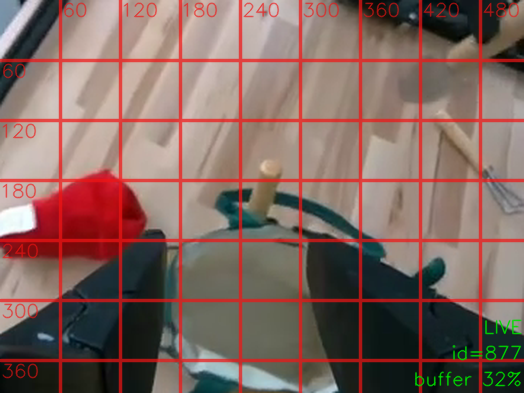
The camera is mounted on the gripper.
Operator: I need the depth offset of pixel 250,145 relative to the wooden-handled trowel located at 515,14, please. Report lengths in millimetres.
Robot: 313 millimeters farther.
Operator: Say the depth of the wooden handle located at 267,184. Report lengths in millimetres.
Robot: Approximately 352 millimeters.
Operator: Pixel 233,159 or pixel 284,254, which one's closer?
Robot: It looks like pixel 284,254 is nearer.
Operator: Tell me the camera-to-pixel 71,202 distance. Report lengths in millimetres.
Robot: Roughly 418 millimeters.
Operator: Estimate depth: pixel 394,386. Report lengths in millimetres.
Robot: The camera is 73 millimeters from pixel 394,386.
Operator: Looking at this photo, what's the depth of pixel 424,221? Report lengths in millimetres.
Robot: Its depth is about 593 millimeters.
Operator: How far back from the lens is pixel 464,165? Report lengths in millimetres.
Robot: Somewhere near 644 millimeters.
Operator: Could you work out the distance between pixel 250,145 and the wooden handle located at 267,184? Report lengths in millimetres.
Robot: Just about 215 millimeters.
